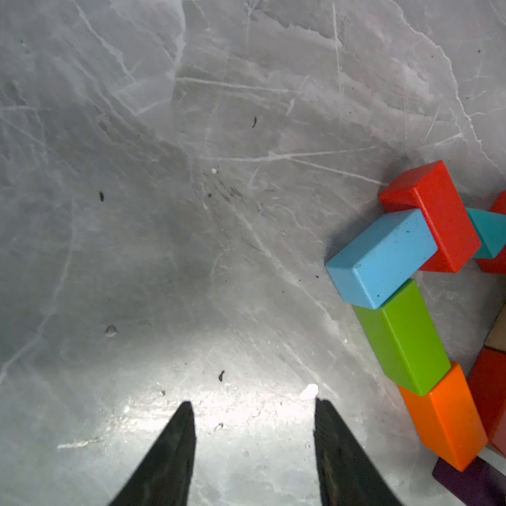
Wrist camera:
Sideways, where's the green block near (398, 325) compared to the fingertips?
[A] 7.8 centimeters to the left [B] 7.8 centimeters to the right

[B]

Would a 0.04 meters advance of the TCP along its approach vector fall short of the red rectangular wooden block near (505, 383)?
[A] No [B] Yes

[B]

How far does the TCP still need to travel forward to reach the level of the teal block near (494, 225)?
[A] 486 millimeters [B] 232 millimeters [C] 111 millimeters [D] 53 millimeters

[C]

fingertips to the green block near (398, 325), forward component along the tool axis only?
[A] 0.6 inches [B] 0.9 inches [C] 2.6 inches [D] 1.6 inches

[C]

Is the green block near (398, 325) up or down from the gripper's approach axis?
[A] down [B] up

[A]

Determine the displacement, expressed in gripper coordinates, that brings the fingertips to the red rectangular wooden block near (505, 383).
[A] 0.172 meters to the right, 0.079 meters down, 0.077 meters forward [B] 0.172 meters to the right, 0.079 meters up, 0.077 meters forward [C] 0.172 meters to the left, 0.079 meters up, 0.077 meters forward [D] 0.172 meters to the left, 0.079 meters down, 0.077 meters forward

[A]

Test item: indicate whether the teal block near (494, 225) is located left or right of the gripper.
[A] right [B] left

[A]

